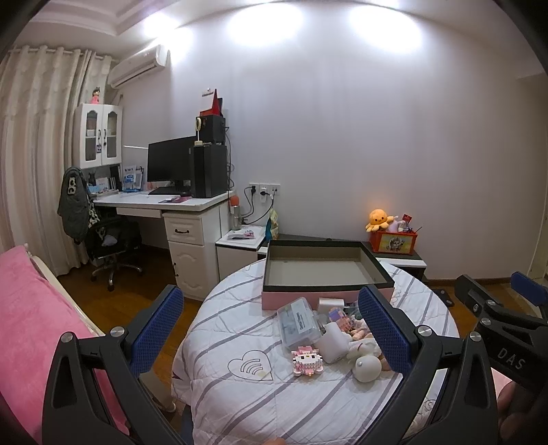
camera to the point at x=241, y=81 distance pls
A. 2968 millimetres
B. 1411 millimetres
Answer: B
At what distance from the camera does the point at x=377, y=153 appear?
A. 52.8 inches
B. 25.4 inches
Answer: A
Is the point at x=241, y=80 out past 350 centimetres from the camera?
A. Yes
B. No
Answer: B
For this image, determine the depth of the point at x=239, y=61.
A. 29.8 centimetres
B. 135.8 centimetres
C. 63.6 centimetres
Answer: B
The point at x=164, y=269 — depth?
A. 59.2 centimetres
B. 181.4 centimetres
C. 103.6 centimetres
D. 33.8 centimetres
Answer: B
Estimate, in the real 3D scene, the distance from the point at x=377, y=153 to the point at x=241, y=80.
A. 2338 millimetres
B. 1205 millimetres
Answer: B
